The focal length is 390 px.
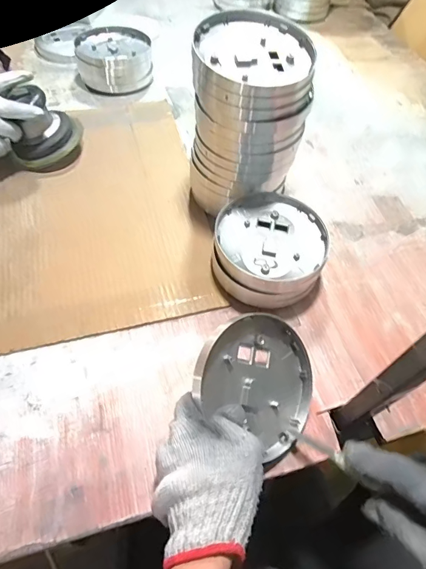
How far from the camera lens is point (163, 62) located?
78.8 cm

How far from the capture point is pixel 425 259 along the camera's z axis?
54.0 cm

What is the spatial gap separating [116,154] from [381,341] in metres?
0.47

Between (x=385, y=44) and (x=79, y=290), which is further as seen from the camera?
(x=385, y=44)

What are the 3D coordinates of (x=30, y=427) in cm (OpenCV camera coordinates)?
(-18.0, 14.1, 38.5)

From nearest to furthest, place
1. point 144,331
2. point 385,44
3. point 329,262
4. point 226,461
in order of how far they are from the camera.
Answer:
point 226,461 < point 144,331 < point 329,262 < point 385,44

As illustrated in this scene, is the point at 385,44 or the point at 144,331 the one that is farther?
the point at 385,44

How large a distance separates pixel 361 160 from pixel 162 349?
0.47 meters

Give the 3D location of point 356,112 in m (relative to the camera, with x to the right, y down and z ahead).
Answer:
(0.267, -0.320, 0.723)

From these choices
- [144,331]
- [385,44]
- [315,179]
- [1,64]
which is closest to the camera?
[144,331]

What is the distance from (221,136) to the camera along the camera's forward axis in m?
0.46

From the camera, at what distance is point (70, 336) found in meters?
0.44

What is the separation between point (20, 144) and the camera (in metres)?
0.56

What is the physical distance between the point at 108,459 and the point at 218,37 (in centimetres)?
46.4

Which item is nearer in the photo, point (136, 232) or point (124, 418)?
point (124, 418)

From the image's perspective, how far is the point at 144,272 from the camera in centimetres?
49.6

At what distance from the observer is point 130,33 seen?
2.382 ft

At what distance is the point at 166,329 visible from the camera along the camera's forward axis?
455 mm

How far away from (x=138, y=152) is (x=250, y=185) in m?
0.22

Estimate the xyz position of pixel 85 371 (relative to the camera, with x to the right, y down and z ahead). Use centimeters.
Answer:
(-13.8, 9.4, 42.2)

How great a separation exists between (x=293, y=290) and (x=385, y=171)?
309 mm

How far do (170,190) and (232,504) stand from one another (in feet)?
1.39

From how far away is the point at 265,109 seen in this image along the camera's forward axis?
17.14 inches
